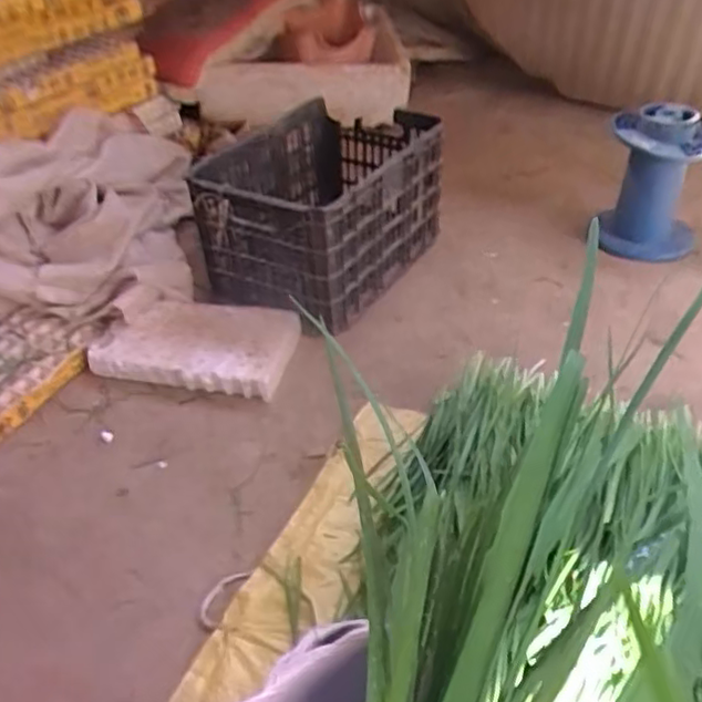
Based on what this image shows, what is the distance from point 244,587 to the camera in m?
0.961

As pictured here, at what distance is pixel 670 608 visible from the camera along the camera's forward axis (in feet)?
2.691

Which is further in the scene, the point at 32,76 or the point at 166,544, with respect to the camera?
the point at 32,76

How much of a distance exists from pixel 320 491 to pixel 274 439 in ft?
0.612

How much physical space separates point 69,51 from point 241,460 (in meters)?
1.067

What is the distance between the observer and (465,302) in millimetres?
1544

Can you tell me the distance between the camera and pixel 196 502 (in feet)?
3.619

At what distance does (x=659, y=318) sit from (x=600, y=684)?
836mm

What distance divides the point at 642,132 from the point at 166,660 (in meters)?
1.391

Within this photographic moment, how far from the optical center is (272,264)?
1467 millimetres

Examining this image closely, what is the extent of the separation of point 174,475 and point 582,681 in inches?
26.69

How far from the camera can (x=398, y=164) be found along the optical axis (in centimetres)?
154.7

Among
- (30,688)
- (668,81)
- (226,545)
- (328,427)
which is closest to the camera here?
(30,688)

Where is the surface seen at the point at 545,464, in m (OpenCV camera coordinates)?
(0.074, 0.043, 0.272)

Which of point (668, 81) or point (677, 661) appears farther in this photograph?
point (668, 81)

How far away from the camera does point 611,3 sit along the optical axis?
209.4 centimetres

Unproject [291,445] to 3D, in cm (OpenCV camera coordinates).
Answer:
(-10.1, 16.1, 121.5)

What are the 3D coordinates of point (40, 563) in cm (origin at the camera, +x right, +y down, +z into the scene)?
(-43.9, 30.0, 101.2)

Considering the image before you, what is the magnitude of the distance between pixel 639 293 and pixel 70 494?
3.825ft

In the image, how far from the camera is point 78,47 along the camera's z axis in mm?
1617

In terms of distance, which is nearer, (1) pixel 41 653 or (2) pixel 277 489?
(1) pixel 41 653

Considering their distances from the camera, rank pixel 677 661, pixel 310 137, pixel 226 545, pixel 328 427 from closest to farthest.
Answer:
pixel 677 661 → pixel 226 545 → pixel 328 427 → pixel 310 137

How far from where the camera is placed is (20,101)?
1608mm
